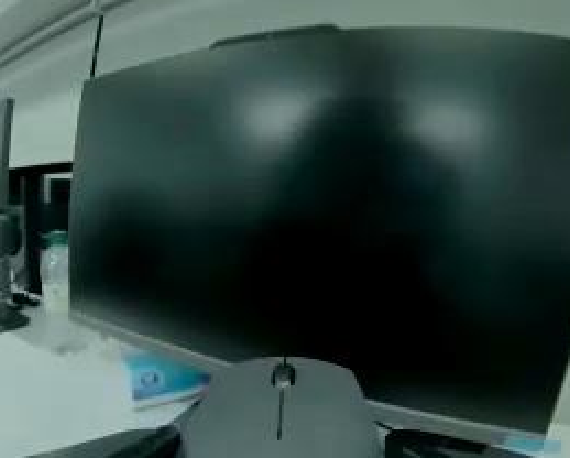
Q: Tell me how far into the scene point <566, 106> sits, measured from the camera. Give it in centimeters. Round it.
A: about 19 centimeters
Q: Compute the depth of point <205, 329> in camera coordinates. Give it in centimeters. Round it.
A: about 29 centimeters
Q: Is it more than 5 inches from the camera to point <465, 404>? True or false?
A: true
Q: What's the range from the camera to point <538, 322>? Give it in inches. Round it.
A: about 8 inches
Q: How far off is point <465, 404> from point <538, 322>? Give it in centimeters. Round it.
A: about 8 centimeters
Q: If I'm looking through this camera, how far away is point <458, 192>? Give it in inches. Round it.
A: about 8 inches
